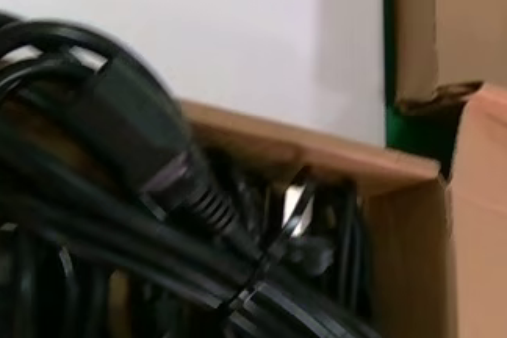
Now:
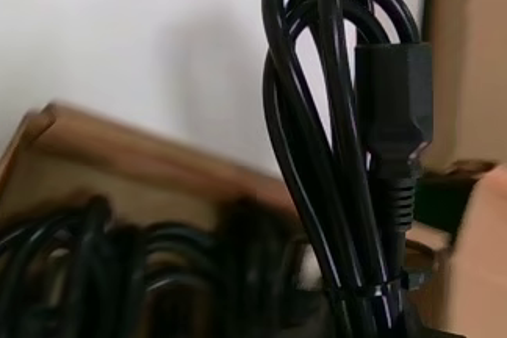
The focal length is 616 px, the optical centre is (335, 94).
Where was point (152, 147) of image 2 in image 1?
hidden
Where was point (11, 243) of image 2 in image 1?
out of view
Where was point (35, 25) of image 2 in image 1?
out of view
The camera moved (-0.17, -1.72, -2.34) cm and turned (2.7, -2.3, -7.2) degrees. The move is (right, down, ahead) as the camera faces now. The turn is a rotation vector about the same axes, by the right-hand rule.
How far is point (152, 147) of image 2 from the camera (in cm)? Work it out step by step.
Same point in image 1: hidden, so can't triangulate
Depth by eye ≈ 22.1 cm
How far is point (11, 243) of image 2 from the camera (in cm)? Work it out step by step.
Same point in image 1: out of view, so can't triangulate
Depth by eye ≈ 20.3 cm
